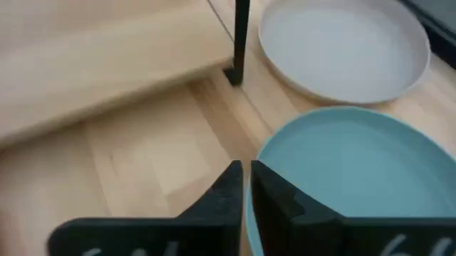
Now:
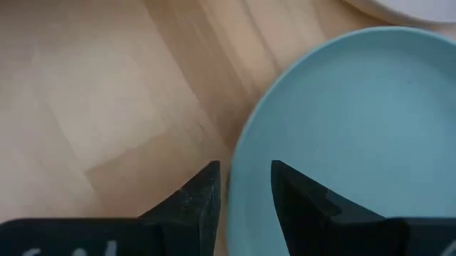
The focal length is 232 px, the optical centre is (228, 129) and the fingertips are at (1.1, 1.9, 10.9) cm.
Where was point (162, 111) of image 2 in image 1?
[207, 160]
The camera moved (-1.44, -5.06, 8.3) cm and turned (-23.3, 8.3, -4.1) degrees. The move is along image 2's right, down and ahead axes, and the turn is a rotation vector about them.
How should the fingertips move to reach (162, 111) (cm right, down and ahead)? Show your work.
Same point in image 1: (207, 160)
Lens distortion: small
Corrected for the turn = (207, 160) rotated by (23.3, -8.3, 4.1) degrees = (172, 60)
Parallax in y = 60 - 111 = -51 px
Pixels from centre = 60 - 129 = -69 px
Depth = (focal length · move down - pixels from centre · move ahead) / parallax = (232 · (-5.06) - (-69) · 8.3) / (-51) = (-1173.92 - (-572.7)) / (-51) = -601.22 / (-51) = 11.8 cm
Right of the camera = (x - centre x) · depth / focal length = (162 - 228) · 11.8 / 232 = -3.4 cm
Down from the camera = (y - centre y) · depth / focal length = (111 - 129) · 11.8 / 232 = -0.9 cm
Offset = (right, down, depth) - fingertips = (-3.4, -0.9, 11.8) - (1.1, 1.9, 10.9) = (-4.5, -2.8, 0.9) cm
Would closing now pinch that exact spot? no
